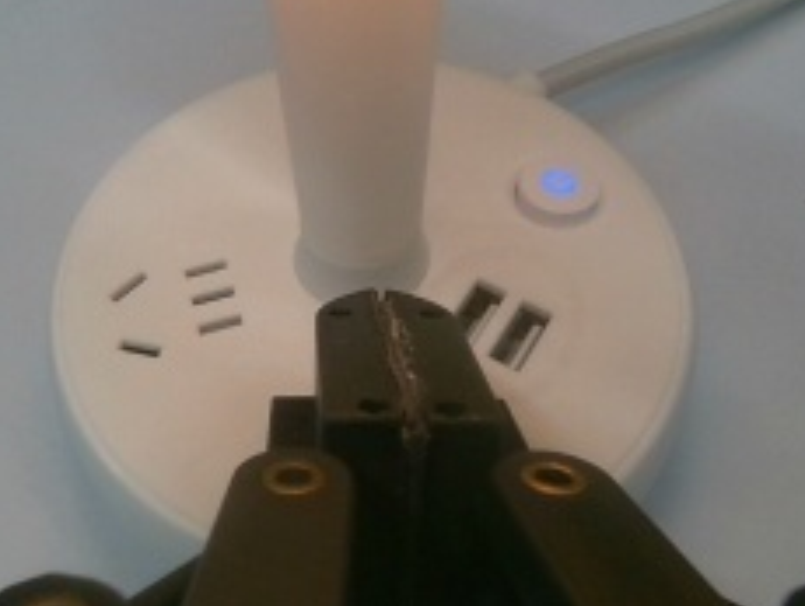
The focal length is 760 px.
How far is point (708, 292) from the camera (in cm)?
16.4
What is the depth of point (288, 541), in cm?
6.3
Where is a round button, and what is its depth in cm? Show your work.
Position in the image: (558, 194)
Endpoints: (516, 192), (600, 192)
Span in pixels = 600 − 516 = 84 px
Real span ≈ 1.5 cm
Distance from the camera = focal length × real span / span in pixels = 760 × 1.5 / 84 = 13.6 cm
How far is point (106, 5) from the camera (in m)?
0.237
